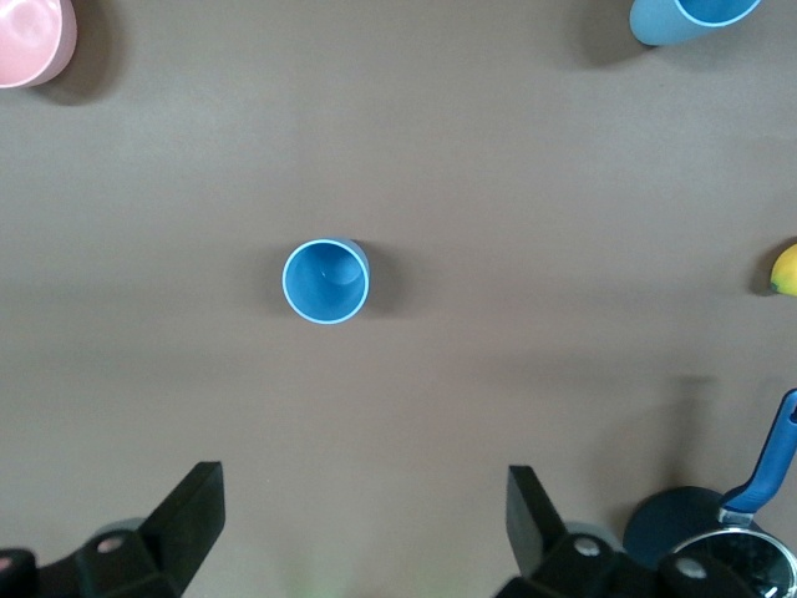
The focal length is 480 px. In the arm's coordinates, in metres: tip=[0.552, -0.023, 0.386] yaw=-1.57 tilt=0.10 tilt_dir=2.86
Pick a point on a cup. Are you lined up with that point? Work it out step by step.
Cup: at (328, 273)
Going straight down, the gripper lands at: (398, 279)
Error right in the picture ≈ -0.079 m
Error up in the picture ≈ 0.009 m
Picture right, in the arm's axes = (cos(yaw), sin(yaw)) = (cos(-1.57), sin(-1.57)) = (0.001, -1.000)
Picture up, in the arm's axes = (-sin(yaw), cos(yaw)) = (1.000, 0.001)
Move = error right · picture right + error up · picture up = -0.079 · (0.001, -1.000) + 0.009 · (1.000, 0.001) = (0.009, 0.079) m
New position = tip + move = (0.552, -0.023) + (0.009, 0.079) = (0.561, 0.056) m
Length of the move = √(0.009² + 0.079²) = 0.080 m
Lined up (within 0.02 m)? 0.080 ≥ 0.02, so no
